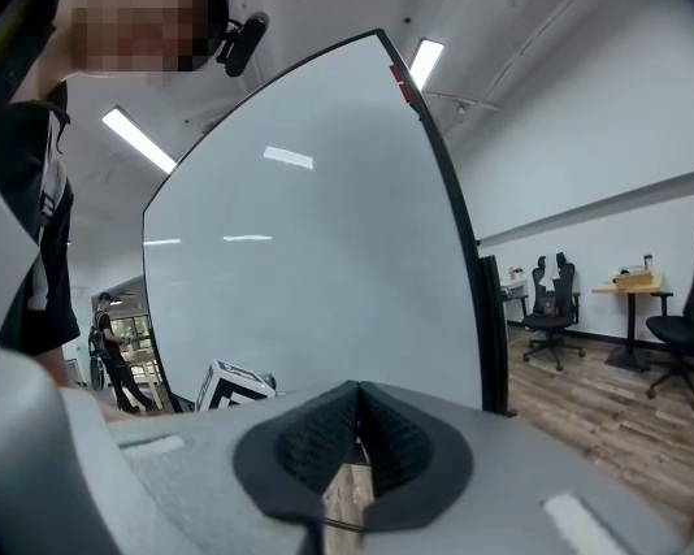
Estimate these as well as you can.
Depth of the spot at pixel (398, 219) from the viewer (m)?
0.284 meters

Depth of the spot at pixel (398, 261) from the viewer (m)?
0.286 meters

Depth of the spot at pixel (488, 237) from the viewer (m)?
2.769 meters

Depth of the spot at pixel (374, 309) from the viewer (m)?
0.302 meters

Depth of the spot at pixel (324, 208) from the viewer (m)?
0.329 meters

